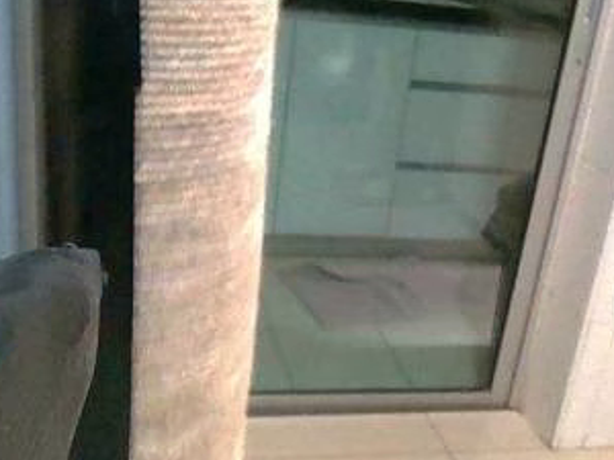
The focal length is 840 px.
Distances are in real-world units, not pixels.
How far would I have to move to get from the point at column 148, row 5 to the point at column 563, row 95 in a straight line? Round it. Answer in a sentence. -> I'd say 48 inches.
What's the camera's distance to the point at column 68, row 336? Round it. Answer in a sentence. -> Its depth is about 4 inches.
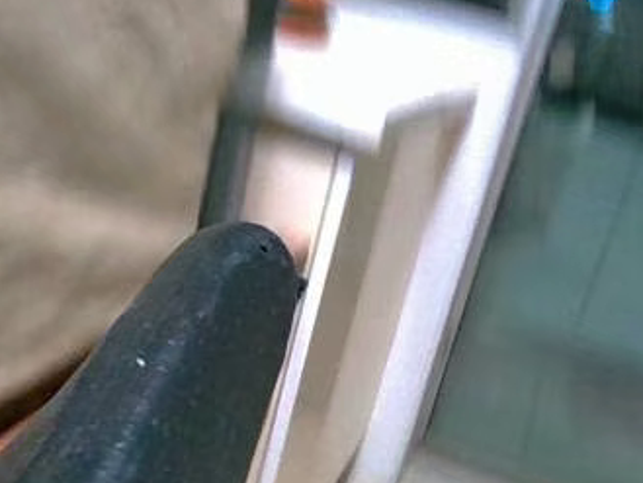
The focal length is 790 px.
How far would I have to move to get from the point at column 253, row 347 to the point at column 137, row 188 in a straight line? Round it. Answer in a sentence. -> I'd say 16 inches.
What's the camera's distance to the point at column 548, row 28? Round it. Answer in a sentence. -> Its depth is about 42 inches.
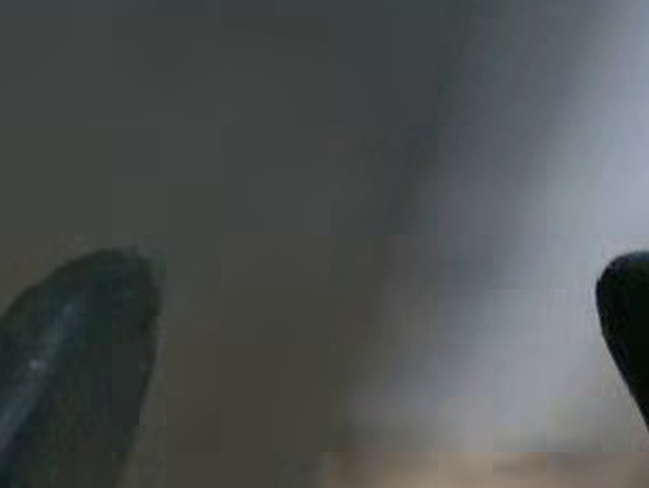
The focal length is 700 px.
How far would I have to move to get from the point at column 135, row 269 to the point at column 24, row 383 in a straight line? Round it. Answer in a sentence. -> I'd say 1 inch.
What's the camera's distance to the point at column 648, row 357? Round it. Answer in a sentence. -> Its depth is about 3 inches.
